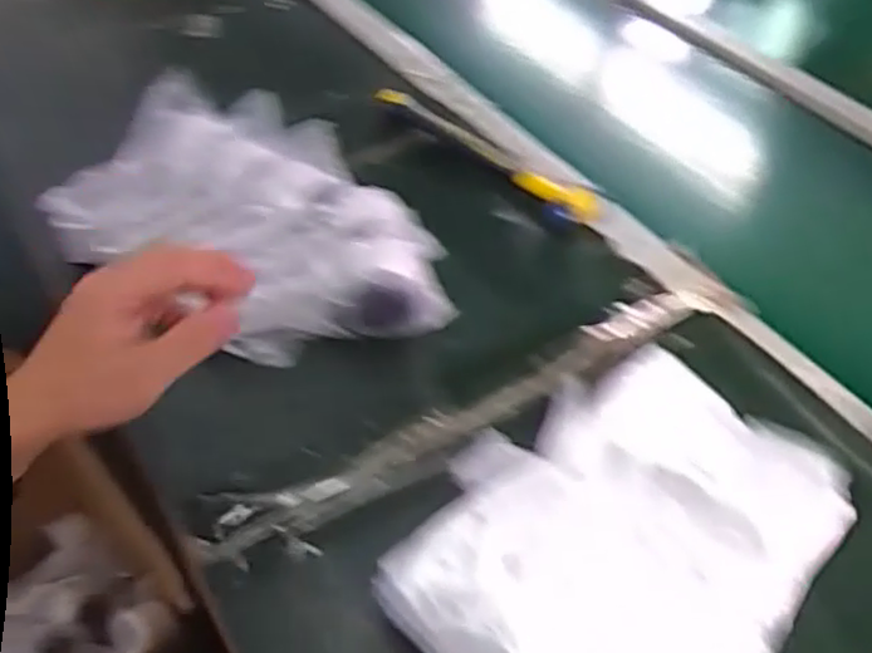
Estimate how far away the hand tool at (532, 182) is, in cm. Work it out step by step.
Edge pixels: (373, 99), (600, 214)
True size across the line of sight ≈ 23.2 cm
Apparent size = √((600 − 373)² + (214 − 99)²) = 254 px
Focal length ≈ 840 px
Distance from the camera = focal length × true size ÷ apparent size = 840 × 23.2 ÷ 254 = 76.7 cm
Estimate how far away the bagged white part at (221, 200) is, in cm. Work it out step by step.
Edge pixels: (124, 136), (450, 322)
True size across the line of sight ≈ 28.4 cm
Apparent size = √((450 − 124)² + (322 − 136)²) = 375 px
Distance from the camera = focal length × true size ÷ apparent size = 840 × 28.4 ÷ 375 = 63.6 cm
